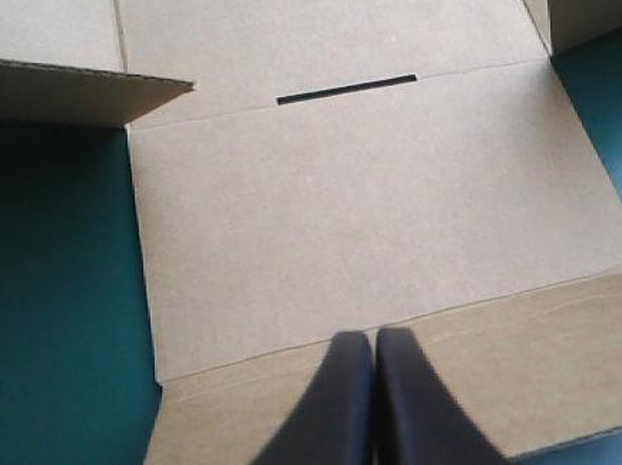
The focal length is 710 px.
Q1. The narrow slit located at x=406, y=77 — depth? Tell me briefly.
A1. Close to 11.8in.

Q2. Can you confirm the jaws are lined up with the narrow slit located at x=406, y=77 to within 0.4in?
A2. No.

